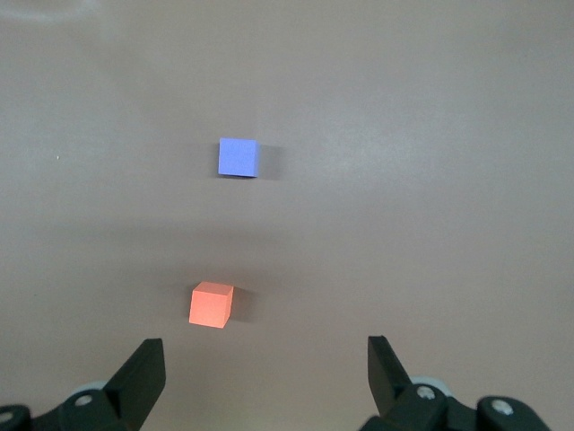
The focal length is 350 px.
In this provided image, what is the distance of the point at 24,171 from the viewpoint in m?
0.655

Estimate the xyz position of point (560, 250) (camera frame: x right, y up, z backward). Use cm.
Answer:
(49.5, -6.2, -62.9)

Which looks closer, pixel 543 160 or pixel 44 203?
pixel 543 160

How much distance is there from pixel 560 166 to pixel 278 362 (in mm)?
631

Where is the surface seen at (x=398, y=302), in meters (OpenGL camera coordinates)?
(0.206, -0.160, -0.652)

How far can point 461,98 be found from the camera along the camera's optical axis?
607 mm

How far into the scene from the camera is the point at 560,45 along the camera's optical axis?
0.591m

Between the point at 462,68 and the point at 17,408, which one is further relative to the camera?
the point at 462,68

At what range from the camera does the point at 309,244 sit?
647 mm

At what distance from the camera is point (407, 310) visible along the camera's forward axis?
0.653 meters

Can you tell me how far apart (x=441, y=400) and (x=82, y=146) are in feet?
2.361

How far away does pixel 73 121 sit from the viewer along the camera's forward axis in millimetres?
640

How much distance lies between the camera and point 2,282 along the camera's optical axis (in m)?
0.681

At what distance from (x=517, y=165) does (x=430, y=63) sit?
24.1cm

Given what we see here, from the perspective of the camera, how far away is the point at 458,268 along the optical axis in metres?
0.641

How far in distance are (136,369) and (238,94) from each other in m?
0.567

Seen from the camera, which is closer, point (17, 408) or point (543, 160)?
point (17, 408)

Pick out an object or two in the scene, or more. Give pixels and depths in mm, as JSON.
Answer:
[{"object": "purple block", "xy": [239, 158], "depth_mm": 578}, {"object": "orange block", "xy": [212, 306], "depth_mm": 607}]
